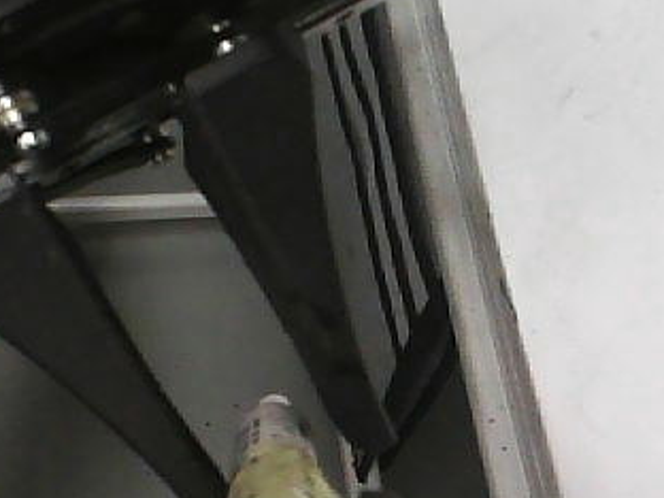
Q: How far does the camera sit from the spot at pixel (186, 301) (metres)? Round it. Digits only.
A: 1.32
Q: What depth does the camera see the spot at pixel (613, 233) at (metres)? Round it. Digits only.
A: 0.29
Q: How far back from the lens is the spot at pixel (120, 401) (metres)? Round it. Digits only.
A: 0.17
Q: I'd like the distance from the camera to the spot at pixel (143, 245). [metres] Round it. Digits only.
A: 1.35
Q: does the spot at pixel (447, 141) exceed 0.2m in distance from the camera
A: yes
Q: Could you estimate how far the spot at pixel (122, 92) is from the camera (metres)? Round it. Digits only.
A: 0.18
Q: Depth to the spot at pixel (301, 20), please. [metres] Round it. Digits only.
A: 0.19
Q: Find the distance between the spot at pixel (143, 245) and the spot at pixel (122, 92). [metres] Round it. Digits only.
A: 1.20
